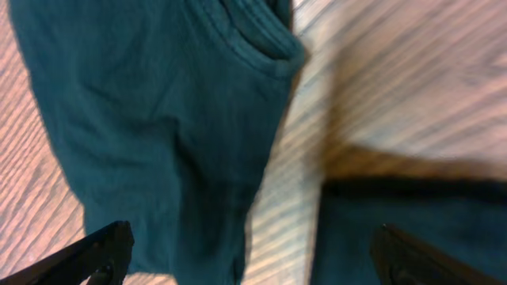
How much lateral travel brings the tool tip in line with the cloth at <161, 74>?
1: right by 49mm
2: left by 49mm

2: left by 49mm

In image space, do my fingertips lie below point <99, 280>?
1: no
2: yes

1: no

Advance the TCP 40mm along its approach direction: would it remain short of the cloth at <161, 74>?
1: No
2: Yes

2: Yes

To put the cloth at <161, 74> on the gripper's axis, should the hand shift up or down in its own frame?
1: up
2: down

1: up

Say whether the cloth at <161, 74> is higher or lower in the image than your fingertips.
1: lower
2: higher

2: higher

